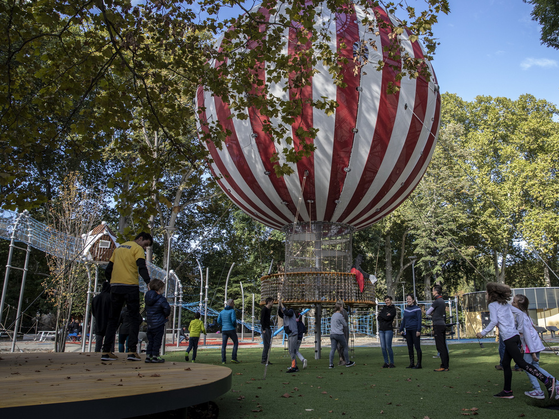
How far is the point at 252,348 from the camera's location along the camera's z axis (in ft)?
59.6

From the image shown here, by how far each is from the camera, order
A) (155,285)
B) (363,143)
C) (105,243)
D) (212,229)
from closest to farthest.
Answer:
1. (155,285)
2. (363,143)
3. (105,243)
4. (212,229)

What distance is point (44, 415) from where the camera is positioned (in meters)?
2.83

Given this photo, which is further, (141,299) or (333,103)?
(141,299)

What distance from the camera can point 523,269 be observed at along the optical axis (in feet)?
134

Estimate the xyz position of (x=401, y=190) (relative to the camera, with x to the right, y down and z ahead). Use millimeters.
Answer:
(3218, -512, 11615)

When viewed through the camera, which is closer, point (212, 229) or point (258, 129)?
point (258, 129)

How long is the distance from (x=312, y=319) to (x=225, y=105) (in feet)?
57.4

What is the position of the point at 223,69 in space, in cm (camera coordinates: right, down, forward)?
(-92, -231, 732)

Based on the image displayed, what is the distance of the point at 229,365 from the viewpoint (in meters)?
10.3

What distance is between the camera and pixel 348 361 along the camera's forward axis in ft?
33.0

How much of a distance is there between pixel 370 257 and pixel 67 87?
2911cm

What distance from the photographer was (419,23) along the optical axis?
22.2ft

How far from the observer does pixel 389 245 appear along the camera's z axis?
35303mm

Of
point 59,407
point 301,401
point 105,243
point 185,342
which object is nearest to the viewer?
point 59,407

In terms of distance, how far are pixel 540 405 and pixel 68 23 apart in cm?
753

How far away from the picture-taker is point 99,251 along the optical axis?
48.5 ft

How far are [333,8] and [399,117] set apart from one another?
4.11 m

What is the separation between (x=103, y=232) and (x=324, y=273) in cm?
872

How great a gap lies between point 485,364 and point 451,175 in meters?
25.3

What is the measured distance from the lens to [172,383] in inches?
149

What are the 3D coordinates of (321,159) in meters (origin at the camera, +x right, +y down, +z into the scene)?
(0.95, -1.14, 10.04)

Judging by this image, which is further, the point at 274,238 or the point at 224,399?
the point at 274,238
